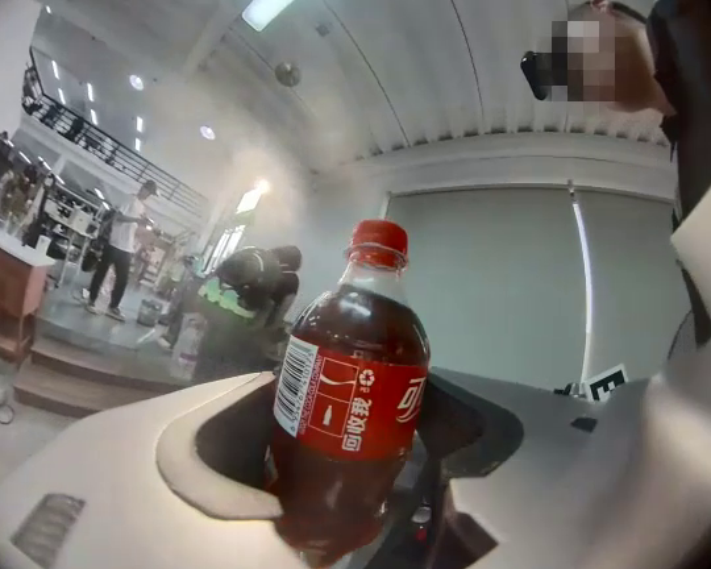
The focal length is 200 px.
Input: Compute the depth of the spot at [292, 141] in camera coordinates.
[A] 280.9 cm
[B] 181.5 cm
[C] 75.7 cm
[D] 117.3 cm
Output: [B] 181.5 cm
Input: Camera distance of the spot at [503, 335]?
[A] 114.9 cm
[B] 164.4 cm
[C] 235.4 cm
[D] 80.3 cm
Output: [A] 114.9 cm
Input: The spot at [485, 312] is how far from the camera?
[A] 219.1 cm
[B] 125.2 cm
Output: [B] 125.2 cm
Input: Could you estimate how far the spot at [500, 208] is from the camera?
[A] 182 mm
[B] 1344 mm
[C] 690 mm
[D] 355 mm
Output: [B] 1344 mm
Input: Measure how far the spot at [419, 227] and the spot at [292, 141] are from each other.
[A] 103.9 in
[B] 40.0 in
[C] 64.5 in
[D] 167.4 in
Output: [C] 64.5 in
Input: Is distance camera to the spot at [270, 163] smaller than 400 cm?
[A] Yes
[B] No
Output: [A] Yes
